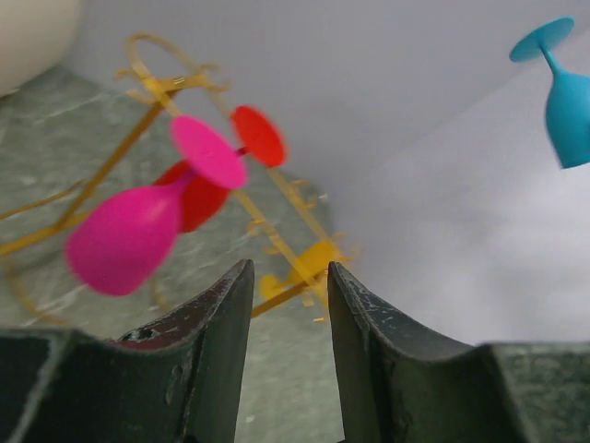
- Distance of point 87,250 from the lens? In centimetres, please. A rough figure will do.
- 31 cm
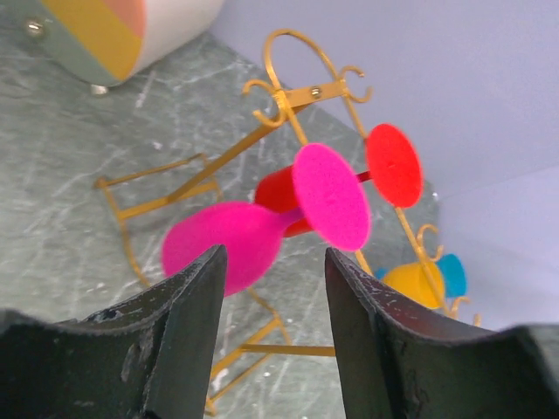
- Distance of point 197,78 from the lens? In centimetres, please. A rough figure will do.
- 60 cm
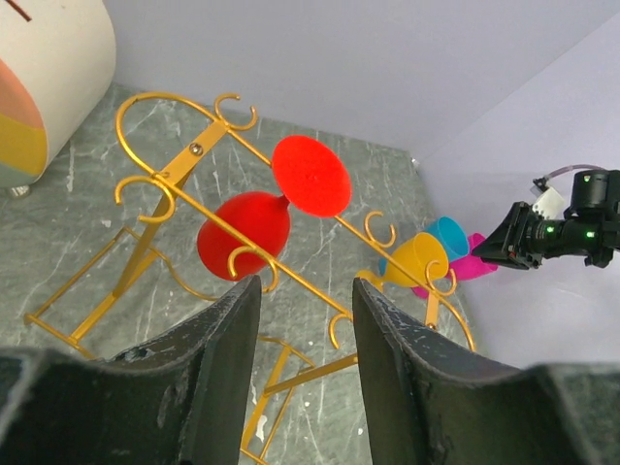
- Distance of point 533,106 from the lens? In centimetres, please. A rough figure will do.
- 86 cm
